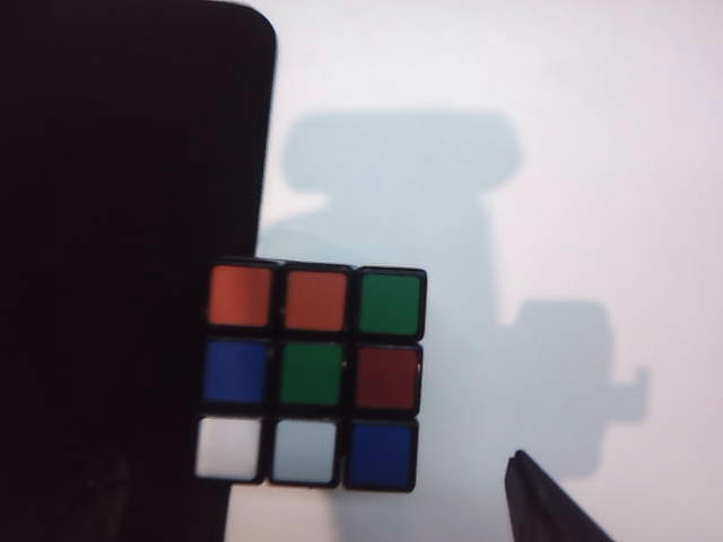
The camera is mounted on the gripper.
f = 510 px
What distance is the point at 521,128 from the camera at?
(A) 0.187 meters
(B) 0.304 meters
(A)
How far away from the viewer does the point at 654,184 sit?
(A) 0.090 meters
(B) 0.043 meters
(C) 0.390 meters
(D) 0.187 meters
(D)
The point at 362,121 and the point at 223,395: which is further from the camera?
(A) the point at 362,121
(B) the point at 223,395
(A)
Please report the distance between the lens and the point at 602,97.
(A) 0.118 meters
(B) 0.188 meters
(B)
